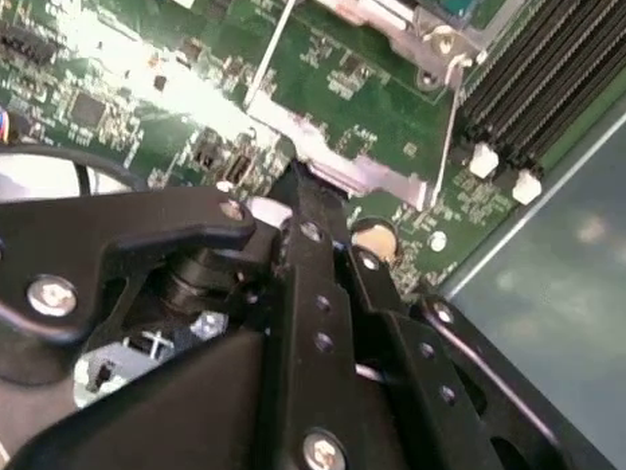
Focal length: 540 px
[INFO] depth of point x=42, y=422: 62 mm
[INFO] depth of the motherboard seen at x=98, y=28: 175 mm
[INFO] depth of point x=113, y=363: 154 mm
